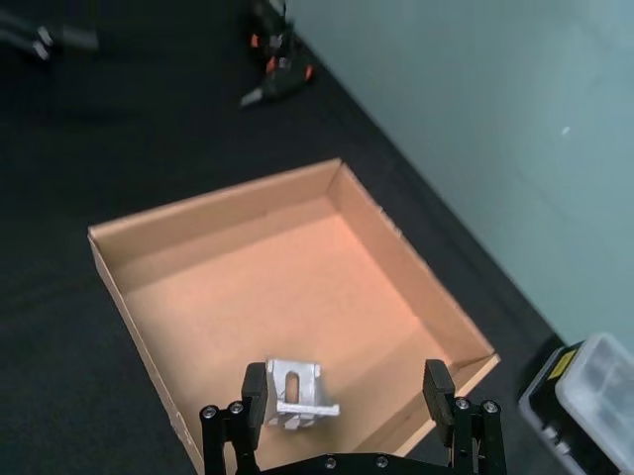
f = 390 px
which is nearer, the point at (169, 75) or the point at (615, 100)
Should be the point at (169, 75).
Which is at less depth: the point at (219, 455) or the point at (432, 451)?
Should be the point at (219, 455).
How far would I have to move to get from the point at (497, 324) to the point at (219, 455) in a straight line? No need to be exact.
Straight line: 30 cm.
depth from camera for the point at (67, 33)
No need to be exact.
Close to 23 cm.
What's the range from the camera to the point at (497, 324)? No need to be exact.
Its depth is about 35 cm.
